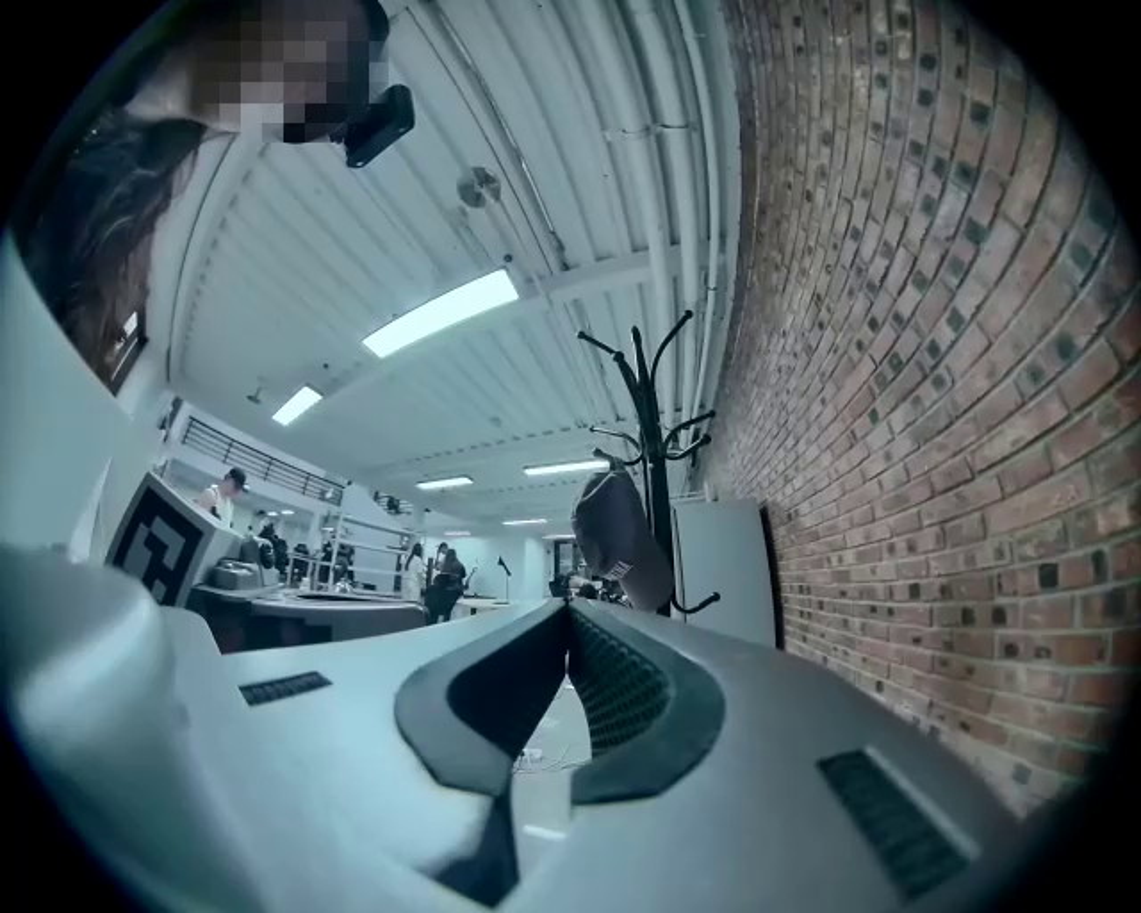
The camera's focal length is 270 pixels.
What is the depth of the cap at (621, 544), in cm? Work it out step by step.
Actual span ≈ 12.1 cm
Opposite edges: (587, 559), (649, 532)
Span in the image = √((649 − 587)² + (559 − 532)²) = 68 px
Distance from the camera = focal length × actual span ÷ span in the image = 270 × 12.1 ÷ 68 = 48.0 cm
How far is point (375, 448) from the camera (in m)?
3.617
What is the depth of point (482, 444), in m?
3.720
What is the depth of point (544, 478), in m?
4.202
